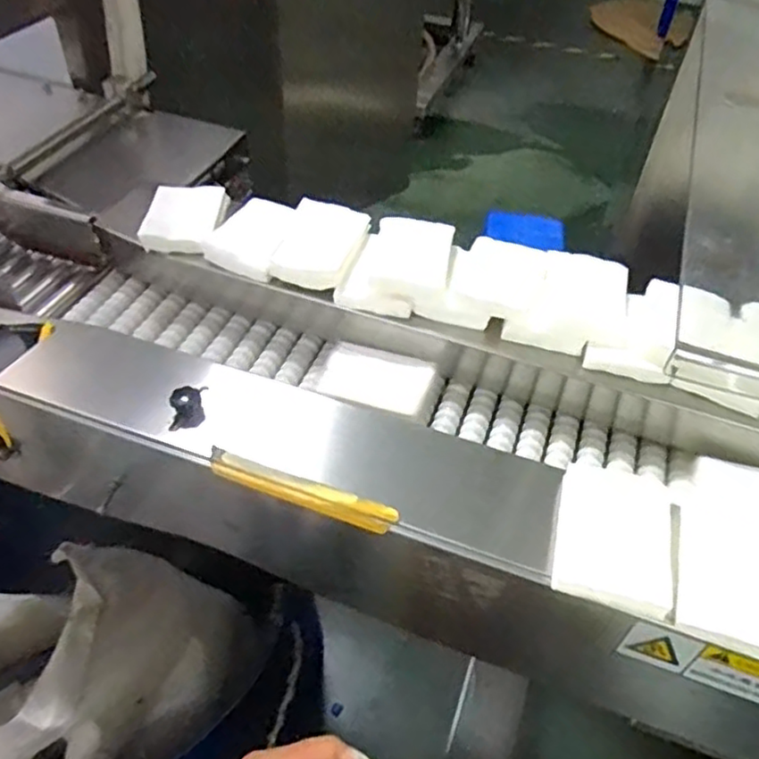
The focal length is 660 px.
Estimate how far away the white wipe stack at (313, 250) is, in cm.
65.4
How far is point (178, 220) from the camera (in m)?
0.682
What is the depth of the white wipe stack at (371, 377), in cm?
62.9
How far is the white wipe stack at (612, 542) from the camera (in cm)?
46.2
